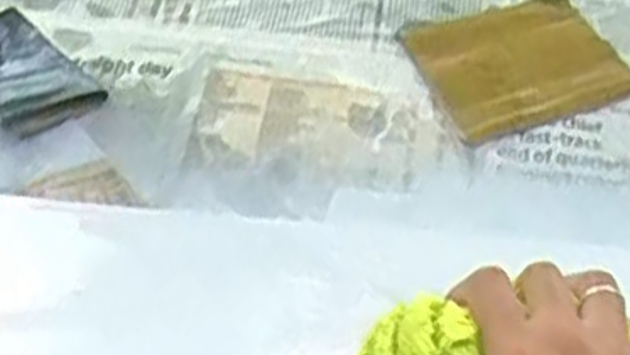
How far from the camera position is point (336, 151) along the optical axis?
0.652 metres

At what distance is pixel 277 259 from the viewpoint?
581mm

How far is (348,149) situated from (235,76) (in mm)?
92

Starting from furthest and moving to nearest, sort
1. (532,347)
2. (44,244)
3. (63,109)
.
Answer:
(63,109) > (44,244) > (532,347)

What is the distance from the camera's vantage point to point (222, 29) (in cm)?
71.3

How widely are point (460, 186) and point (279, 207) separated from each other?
0.112 m

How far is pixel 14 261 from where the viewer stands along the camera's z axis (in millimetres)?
593

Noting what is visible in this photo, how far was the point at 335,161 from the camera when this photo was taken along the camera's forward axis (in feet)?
2.125

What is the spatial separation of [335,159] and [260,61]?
0.305ft

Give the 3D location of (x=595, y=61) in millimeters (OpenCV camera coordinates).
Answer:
(192, -79, 706)

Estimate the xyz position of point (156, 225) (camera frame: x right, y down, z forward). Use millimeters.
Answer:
(-91, 28, 608)

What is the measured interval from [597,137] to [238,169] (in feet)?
0.758

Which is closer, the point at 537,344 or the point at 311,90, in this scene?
the point at 537,344

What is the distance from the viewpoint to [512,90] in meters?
0.692

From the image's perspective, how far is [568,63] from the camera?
2.311 feet

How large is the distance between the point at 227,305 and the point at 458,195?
16.6cm

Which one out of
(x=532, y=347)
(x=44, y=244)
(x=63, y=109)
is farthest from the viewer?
(x=63, y=109)

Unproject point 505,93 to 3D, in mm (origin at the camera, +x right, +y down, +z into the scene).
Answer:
(128, -56, 691)

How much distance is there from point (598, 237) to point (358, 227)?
0.150 metres

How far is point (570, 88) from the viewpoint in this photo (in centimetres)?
68.7

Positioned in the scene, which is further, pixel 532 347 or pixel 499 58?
pixel 499 58

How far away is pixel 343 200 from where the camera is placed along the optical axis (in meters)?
0.627

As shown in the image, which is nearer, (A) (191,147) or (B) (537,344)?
(B) (537,344)
